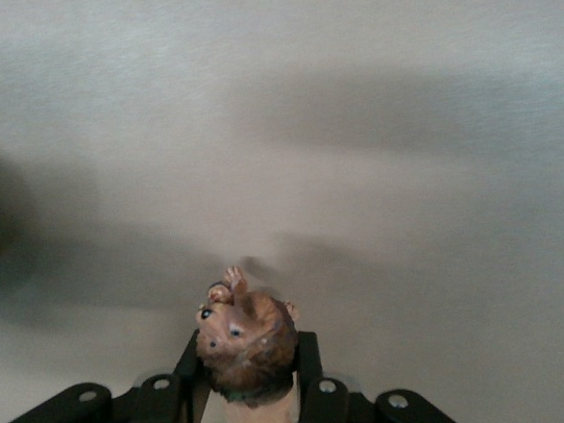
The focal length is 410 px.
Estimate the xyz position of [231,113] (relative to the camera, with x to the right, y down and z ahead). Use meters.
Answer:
(-0.022, -0.044, 0.182)

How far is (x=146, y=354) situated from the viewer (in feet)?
0.73

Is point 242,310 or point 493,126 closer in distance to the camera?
point 242,310

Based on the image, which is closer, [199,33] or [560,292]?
[199,33]

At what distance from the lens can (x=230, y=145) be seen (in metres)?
0.19

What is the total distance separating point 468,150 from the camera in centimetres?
18.5

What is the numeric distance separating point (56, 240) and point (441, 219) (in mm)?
191

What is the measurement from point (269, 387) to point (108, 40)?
0.15 m

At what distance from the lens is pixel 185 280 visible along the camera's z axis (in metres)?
0.21

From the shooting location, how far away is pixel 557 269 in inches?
7.95

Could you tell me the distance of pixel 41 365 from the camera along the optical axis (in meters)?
0.23

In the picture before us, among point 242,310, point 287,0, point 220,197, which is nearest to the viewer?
point 242,310

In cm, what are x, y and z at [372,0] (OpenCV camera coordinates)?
(3.7, -8.7, 16.8)

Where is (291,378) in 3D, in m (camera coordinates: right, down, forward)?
(0.003, 0.057, 0.137)

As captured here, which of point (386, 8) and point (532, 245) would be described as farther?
point (532, 245)

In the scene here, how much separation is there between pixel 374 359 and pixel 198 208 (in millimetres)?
126

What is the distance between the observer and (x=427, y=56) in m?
0.17

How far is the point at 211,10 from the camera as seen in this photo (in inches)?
6.68

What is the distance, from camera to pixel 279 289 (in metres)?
0.21

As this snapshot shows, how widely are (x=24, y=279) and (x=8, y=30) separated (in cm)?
12.1

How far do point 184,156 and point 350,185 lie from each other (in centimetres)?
7.9

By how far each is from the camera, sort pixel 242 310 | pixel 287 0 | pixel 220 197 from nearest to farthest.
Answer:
1. pixel 242 310
2. pixel 287 0
3. pixel 220 197
